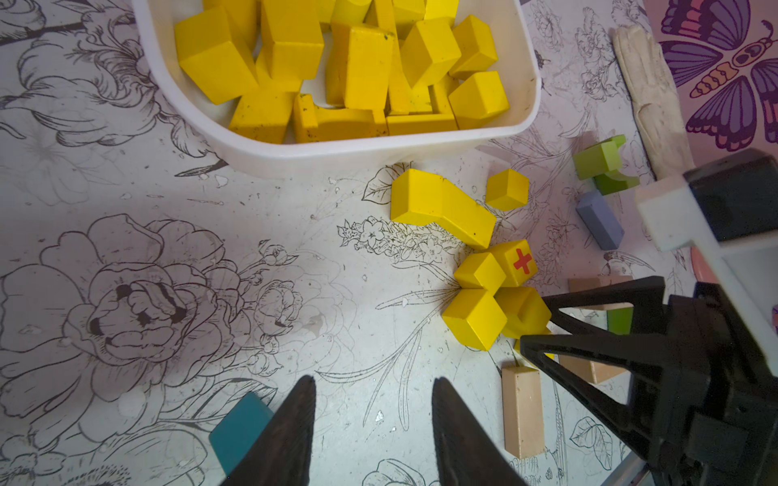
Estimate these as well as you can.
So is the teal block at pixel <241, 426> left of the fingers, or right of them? left
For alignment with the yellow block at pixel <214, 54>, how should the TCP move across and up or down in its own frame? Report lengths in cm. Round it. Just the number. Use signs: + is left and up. +8, +10
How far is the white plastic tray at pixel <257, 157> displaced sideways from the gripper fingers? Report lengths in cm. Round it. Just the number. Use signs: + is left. +5
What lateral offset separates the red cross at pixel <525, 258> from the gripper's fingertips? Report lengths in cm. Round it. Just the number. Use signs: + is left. -12
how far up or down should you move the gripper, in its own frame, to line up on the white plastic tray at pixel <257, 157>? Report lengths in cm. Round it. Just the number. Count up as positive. +6
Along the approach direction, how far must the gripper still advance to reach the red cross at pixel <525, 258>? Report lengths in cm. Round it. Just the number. 13
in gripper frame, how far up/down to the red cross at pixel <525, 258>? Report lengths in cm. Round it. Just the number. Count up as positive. -3
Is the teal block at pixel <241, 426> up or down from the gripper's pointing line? down
